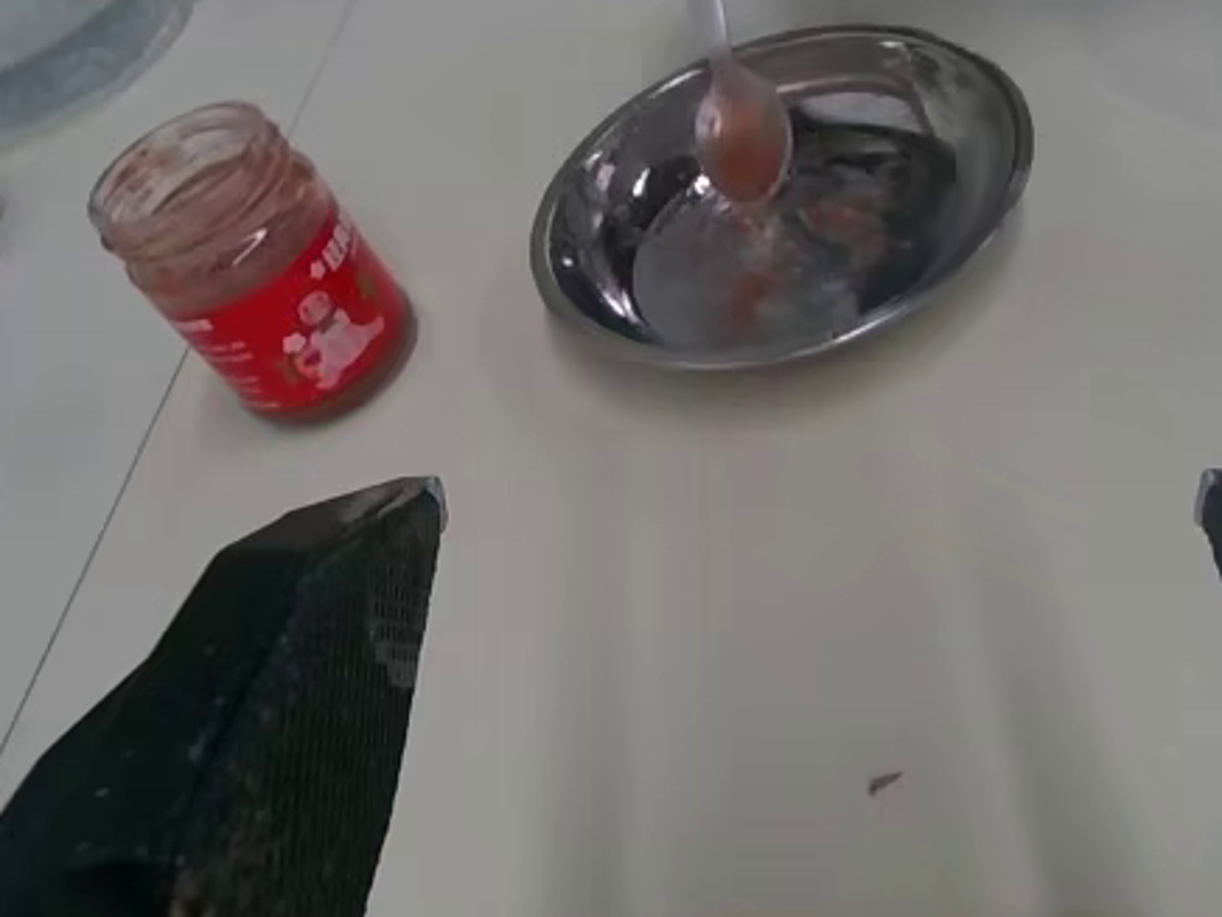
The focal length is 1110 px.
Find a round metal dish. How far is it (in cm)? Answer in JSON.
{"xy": [679, 279], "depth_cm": 32.2}
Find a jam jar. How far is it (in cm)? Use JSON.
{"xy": [231, 231], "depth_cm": 28.4}
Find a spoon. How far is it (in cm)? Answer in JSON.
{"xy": [741, 124], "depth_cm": 31.7}
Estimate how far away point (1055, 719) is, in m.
0.215
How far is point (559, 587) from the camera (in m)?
0.271
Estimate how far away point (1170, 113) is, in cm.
31.7
